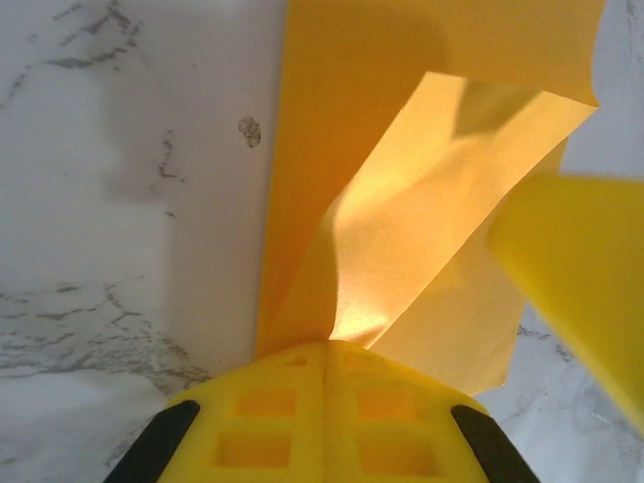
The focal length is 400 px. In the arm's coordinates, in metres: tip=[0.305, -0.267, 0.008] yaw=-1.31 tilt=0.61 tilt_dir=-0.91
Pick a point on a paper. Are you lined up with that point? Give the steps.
Paper: pixel (421, 108)
Where the gripper would land if it went straight down: (324, 362)
Error right in the picture ≈ 0.023 m
Error up in the picture ≈ 0.059 m
Picture right, in the arm's axes = (cos(yaw), sin(yaw)) = (cos(-1.31), sin(-1.31)) = (0.258, -0.966)
Picture up, in the arm's axes = (-sin(yaw), cos(yaw)) = (0.966, 0.258)
Move = error right × picture right + error up × picture up = 0.023 × (0.258, -0.966) + 0.059 × (0.966, 0.258) = (0.063, -0.007) m
Target = tip + move = (0.305, -0.267) + (0.063, -0.007) = (0.368, -0.274) m
Distance to move = √(0.063² + (-0.007)²) = 0.063 m
Lined up (within 0.02 m)? 0.063 ≥ 0.02, so no
